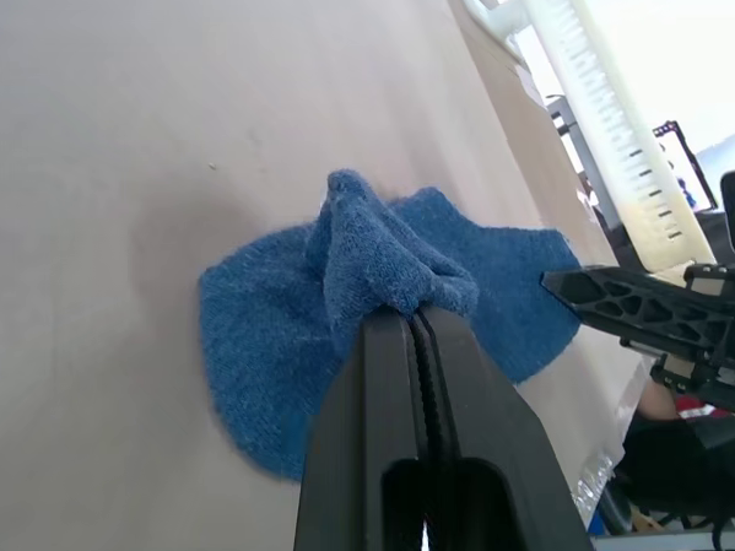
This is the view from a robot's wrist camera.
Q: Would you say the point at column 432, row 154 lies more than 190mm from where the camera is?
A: Yes
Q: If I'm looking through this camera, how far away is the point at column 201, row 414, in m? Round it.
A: 0.11m
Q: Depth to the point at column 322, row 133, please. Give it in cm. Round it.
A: 20cm
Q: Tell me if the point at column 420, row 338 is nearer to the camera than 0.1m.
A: Yes
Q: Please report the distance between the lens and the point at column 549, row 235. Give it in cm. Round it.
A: 21cm
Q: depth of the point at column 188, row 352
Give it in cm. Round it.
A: 11cm
